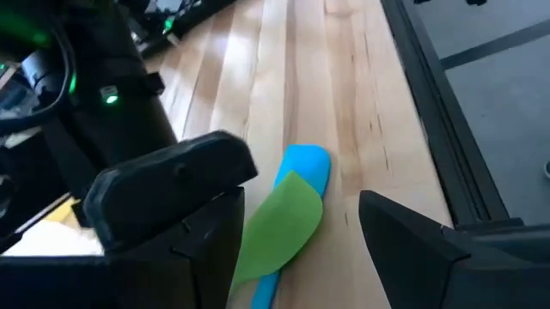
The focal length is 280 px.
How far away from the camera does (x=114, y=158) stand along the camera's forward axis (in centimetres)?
13.3

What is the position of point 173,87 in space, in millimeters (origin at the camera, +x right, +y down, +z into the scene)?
(-157, -105, 420)

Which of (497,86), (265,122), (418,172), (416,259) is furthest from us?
(497,86)

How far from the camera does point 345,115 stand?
0.22 m

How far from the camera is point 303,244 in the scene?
0.17m

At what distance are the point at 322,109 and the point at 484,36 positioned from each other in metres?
1.37

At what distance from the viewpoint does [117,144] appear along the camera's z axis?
13.3 cm

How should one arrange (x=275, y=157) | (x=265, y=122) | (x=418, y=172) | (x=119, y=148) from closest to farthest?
1. (x=119, y=148)
2. (x=418, y=172)
3. (x=275, y=157)
4. (x=265, y=122)

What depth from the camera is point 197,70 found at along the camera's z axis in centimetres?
41.2

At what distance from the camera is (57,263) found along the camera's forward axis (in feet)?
0.12

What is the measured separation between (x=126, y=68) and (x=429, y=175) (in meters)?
0.17

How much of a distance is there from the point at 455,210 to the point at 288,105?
16.7 cm

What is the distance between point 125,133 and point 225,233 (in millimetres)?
89

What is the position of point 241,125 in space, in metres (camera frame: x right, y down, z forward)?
(-0.036, -0.032, 0.284)

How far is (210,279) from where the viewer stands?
6.8 cm

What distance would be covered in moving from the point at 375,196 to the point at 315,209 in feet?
0.26

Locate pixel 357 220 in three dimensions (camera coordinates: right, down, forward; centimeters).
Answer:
(4.9, 3.8, 16.8)

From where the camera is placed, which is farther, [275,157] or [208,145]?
[275,157]

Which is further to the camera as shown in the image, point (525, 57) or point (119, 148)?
point (525, 57)

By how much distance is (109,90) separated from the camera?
0.430ft

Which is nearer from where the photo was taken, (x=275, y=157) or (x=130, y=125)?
(x=130, y=125)

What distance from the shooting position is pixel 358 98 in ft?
0.73

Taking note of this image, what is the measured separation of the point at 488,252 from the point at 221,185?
79 millimetres
